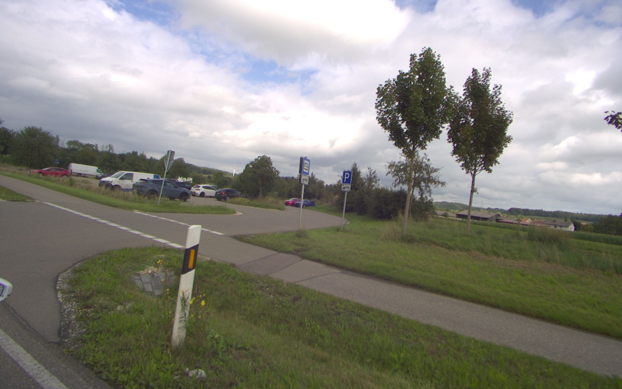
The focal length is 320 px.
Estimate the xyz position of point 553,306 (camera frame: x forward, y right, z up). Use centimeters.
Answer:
(662, 500, -206)

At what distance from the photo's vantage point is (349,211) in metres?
38.9

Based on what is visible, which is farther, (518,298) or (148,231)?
(148,231)

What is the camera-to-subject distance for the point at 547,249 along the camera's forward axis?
1086cm

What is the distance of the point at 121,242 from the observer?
297 inches

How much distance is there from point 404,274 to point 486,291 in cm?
184

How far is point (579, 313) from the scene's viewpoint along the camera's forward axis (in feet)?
21.1

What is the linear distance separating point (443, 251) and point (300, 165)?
226 inches

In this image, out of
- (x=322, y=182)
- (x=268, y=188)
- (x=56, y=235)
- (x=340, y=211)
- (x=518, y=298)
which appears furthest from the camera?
(x=322, y=182)

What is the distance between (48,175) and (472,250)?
45.2 meters

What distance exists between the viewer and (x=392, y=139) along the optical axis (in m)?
12.4

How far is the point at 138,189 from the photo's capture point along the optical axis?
23711 mm

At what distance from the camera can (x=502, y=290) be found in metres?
7.46

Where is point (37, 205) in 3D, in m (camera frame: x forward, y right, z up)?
(12.41, -10.67, -0.09)

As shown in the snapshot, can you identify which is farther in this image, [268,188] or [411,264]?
[268,188]

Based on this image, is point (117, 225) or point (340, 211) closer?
point (117, 225)

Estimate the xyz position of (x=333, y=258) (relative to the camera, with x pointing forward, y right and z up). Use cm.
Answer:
(901, 59, -150)

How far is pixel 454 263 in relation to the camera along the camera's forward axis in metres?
9.31

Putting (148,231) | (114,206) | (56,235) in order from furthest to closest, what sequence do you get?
1. (114,206)
2. (148,231)
3. (56,235)

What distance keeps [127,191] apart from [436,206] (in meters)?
21.5

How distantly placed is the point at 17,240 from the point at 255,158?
114 ft

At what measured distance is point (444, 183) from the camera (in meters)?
21.7

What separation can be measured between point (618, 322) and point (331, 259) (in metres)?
6.06
